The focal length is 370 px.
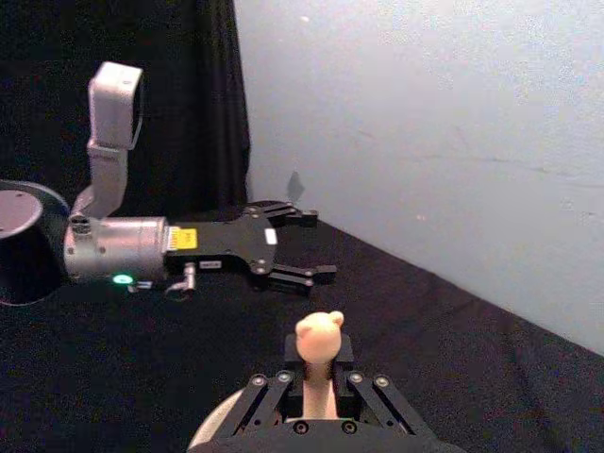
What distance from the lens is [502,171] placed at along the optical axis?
437 mm

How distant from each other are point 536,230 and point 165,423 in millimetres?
427

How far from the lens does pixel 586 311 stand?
1.296 ft

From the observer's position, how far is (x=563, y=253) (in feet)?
1.315

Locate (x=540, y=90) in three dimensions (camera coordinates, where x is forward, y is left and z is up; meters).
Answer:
(0.385, -0.251, 0.143)

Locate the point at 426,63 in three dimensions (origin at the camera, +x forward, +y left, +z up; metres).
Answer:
(0.488, -0.167, 0.216)

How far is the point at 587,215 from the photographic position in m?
0.375

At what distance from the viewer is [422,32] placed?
1.584 ft

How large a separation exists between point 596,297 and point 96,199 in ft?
1.582

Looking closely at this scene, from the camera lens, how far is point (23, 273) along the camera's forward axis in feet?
0.940

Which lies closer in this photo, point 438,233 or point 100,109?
point 100,109

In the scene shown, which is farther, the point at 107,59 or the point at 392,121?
the point at 107,59

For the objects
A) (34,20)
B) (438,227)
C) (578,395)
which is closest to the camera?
(578,395)

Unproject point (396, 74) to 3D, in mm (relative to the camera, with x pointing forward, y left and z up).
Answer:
(531, -139, 219)

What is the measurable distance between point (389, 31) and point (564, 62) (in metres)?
0.240

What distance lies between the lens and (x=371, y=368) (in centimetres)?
36.8

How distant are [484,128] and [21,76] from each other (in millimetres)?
837

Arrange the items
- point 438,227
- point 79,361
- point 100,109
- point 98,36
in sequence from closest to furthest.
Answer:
point 100,109, point 79,361, point 438,227, point 98,36

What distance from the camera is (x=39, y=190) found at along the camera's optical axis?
1.038 ft

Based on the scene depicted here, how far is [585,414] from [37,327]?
551 millimetres

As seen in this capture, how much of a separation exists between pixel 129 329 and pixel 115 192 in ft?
0.704

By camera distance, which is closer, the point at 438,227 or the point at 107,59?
the point at 438,227

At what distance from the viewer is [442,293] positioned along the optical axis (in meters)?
0.494
